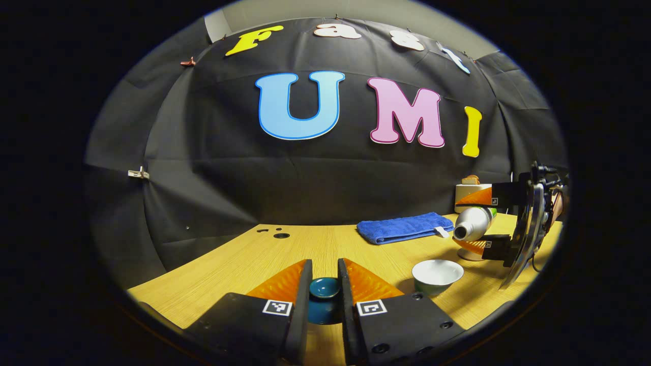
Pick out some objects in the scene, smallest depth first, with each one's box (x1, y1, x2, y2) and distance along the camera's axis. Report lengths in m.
1. blue towel: [357, 212, 454, 245]; 0.461 m
2. blue letter U: [255, 71, 345, 140]; 0.504 m
3. pink letter M: [367, 78, 445, 148]; 0.505 m

